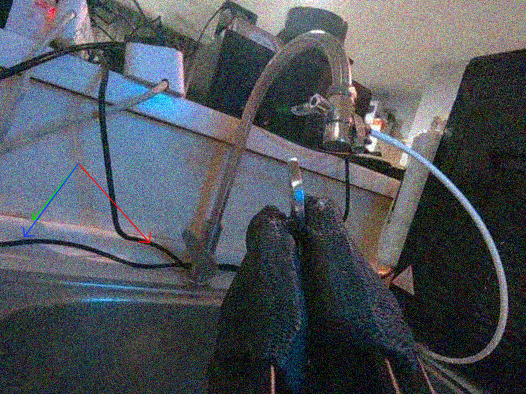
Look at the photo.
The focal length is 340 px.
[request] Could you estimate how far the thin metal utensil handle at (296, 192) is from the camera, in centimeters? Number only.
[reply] 9.5
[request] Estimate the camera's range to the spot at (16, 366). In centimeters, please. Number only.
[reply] 28.6
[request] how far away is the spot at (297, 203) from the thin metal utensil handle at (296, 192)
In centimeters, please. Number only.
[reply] 0.5
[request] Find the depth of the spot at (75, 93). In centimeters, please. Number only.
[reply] 36.9
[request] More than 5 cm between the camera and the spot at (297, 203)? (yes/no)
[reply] yes
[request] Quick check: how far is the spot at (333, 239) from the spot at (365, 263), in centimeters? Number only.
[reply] 0.8
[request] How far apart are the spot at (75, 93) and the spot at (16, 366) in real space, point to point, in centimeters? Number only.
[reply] 27.5
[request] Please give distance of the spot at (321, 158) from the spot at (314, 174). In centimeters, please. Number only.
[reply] 3.6
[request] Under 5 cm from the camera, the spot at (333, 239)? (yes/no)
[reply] no
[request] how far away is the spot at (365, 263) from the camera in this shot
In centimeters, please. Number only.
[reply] 7.1
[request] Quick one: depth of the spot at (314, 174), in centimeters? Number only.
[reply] 55.9
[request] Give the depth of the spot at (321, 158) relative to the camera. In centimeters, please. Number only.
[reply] 53.4
